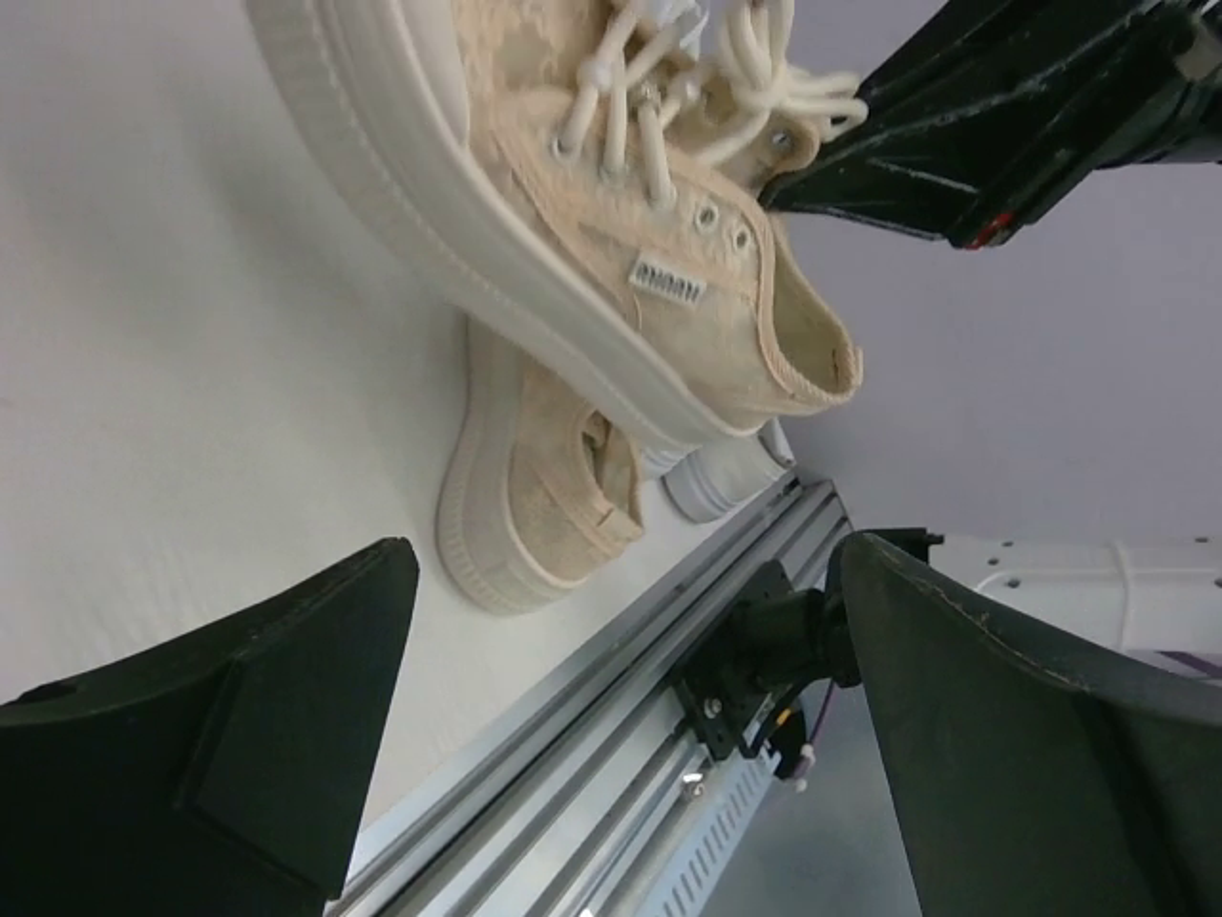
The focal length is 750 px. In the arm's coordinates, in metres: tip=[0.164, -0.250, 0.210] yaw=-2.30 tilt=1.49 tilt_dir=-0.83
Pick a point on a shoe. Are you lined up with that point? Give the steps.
Shoe: at (541, 491)
Going straight down, the gripper lands at: (192, 712)
Gap right in the image ≈ 0.100 m
Gap up in the image ≈ 0.111 m
Image right, in the arm's axes = (cos(yaw), sin(yaw)) = (cos(-2.30), sin(-2.30)) = (-0.666, -0.746)
Image up, in the arm's axes = (-sin(yaw), cos(yaw)) = (0.746, -0.666)
Move = gap right × image right + gap up × image up = 0.100 × (-0.666, -0.746) + 0.111 × (0.746, -0.666) = (0.016, -0.149) m
Target = tip + move = (0.164, -0.250) + (0.016, -0.149) = (0.180, -0.399) m
Length of the move = √(0.016² + (-0.149)²) = 0.150 m
Lined up (within 0.02 m)? 0.150 ≥ 0.02, so no
